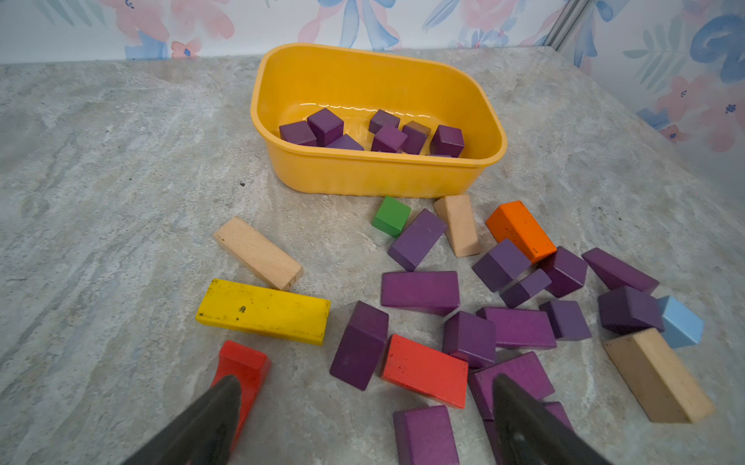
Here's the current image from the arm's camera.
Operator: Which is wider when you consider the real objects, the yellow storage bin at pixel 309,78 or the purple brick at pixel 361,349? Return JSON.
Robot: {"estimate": "yellow storage bin"}
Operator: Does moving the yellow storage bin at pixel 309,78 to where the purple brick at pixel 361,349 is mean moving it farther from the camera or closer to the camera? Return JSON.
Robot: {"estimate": "closer"}
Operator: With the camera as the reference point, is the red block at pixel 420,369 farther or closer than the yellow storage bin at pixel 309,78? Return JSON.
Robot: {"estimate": "closer"}
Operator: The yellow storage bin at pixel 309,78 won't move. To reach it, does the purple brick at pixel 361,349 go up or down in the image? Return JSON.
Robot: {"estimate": "up"}
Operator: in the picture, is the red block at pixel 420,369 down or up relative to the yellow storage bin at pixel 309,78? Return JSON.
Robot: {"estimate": "down"}
